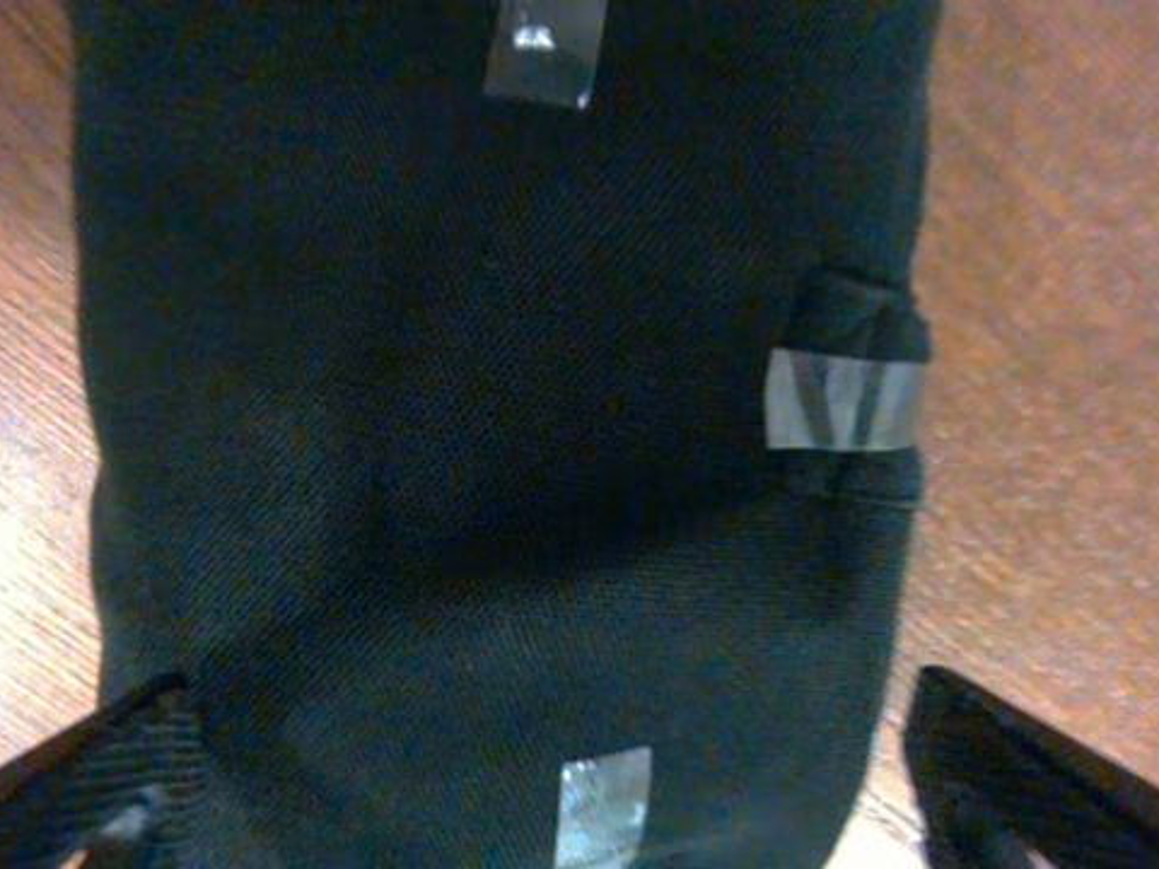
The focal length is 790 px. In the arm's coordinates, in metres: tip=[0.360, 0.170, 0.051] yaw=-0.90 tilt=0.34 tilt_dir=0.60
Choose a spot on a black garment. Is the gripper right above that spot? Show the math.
Black garment: pixel (479, 566)
Where the gripper would land: (553, 714)
Error right in the picture ≈ -0.009 m
Error up in the picture ≈ 0.019 m
Picture right, in the arm's axes = (cos(yaw), sin(yaw)) = (cos(-0.90), sin(-0.90)) = (0.622, -0.783)
Picture up, in the arm's axes = (-sin(yaw), cos(yaw)) = (0.783, 0.622)
Move = error right × picture right + error up × picture up = -0.009 × (0.622, -0.783) + 0.019 × (0.783, 0.622) = (0.009, 0.019) m
Goal = tip + move = (0.360, 0.170) + (0.009, 0.019) = (0.369, 0.189) m
Distance to move = √(0.009² + 0.019²) = 0.021 m
Lined up (within 0.02 m)? 0.021 ≥ 0.02, so no
